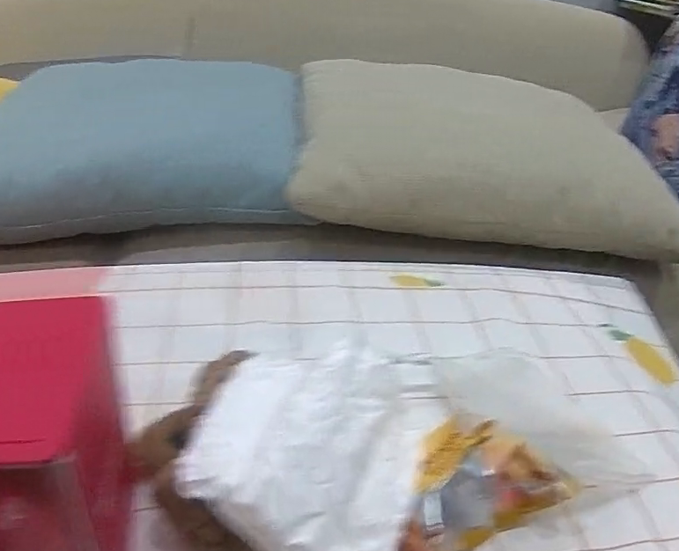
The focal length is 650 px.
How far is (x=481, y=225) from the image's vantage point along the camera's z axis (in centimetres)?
63.6

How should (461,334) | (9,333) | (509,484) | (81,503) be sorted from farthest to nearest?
(461,334) > (509,484) > (9,333) > (81,503)

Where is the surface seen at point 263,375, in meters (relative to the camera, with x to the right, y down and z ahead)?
(-0.039, 0.050, 0.333)

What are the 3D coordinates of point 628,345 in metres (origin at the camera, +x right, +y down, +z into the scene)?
(0.254, 0.055, 0.541)

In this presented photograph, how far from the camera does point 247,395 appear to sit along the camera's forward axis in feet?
1.028

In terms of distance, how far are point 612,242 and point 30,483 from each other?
60.2 centimetres

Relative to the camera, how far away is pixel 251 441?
282 mm

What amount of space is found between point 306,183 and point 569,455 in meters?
0.360

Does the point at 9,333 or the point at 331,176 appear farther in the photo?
the point at 331,176

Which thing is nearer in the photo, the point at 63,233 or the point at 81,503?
the point at 81,503

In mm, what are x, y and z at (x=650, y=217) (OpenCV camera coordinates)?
(325, -72, 646)

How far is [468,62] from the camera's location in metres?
1.277

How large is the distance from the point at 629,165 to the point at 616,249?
0.108m

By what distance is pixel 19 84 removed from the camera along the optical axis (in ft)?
2.714

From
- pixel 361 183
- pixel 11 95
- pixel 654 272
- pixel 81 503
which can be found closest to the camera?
pixel 81 503

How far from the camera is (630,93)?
1.304 metres

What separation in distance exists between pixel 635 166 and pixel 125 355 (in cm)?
57.0

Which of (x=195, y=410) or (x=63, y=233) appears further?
(x=63, y=233)

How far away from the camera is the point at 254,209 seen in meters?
0.649

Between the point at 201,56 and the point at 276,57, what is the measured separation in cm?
14.5

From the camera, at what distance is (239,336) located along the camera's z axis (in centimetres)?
49.1

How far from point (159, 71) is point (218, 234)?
0.954 feet

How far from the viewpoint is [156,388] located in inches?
16.94
